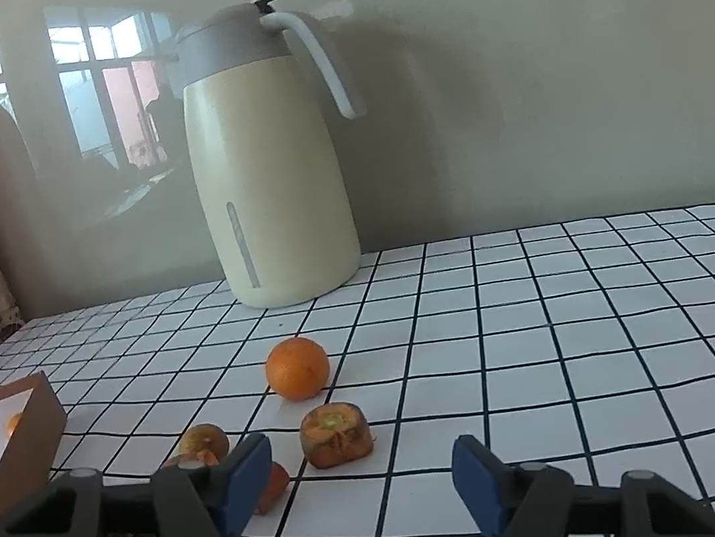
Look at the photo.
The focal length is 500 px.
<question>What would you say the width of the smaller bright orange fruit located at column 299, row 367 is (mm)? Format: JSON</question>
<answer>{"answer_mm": 39}</answer>
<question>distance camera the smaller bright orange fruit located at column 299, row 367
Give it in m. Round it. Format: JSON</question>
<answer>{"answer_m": 0.29}</answer>
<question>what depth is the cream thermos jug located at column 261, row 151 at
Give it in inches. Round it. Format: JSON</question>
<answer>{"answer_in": 15}</answer>
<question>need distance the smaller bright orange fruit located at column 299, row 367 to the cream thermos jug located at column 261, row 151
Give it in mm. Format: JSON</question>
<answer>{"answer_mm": 196}</answer>
